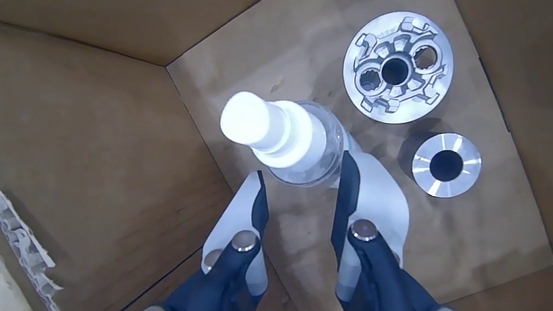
After a left-right flip of the image, is the white pump cap @ (281, 133) to the right or left of the round metal disc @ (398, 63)?
right
If x runs from the photo's left edge rightward, is the round metal disc's x minus the white pump cap @ (281, 133)'s x positive?
yes
Relative to the white pump cap @ (281, 133), does the round metal disc belong to the background or the foreground of the shot?
the background
